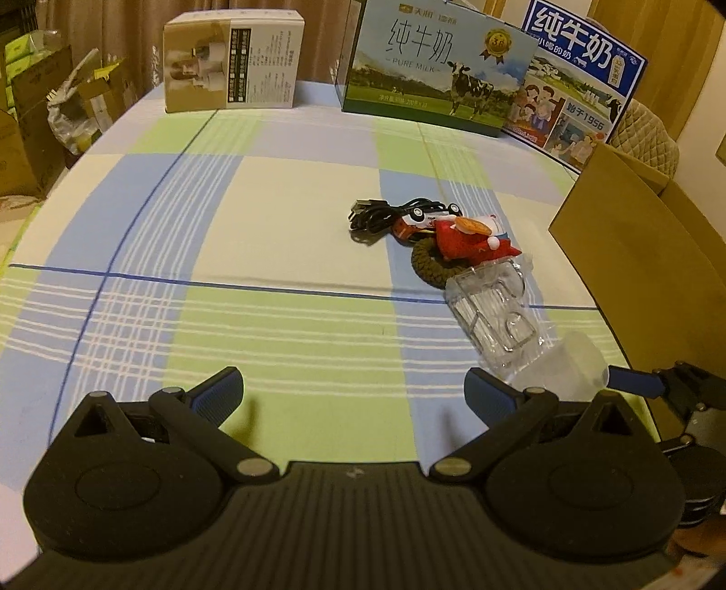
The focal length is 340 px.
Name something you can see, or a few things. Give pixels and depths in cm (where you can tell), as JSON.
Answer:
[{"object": "braided brown ring", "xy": [429, 267]}, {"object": "white box", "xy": [231, 63], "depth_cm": 33.7}, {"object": "brown cardboard box", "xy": [635, 254], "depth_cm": 22.9}, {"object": "translucent cup", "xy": [576, 363]}, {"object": "clear plastic pack", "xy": [492, 313]}, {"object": "checked tablecloth", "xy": [272, 236], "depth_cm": 25.6}]

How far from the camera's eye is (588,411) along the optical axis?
7.1cm

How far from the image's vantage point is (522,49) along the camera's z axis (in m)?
0.36

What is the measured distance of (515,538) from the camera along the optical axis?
3.9 cm

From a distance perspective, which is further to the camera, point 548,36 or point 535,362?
point 548,36

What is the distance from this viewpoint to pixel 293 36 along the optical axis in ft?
1.08

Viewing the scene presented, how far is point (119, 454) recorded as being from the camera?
2.07 inches

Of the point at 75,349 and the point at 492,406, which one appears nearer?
the point at 492,406

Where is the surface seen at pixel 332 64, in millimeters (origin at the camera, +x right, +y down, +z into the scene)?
(-89, -893, 1137)

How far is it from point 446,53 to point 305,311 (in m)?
0.40

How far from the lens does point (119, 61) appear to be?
603 millimetres

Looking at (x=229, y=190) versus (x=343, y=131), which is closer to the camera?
(x=229, y=190)

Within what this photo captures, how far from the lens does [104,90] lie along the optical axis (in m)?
0.58

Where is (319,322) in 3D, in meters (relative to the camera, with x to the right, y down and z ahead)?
(-0.023, 0.022, 0.216)

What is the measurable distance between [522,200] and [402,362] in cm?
29.1

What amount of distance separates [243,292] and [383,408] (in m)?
0.12

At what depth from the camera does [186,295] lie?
20.8cm

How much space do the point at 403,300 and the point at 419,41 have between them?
0.36 m
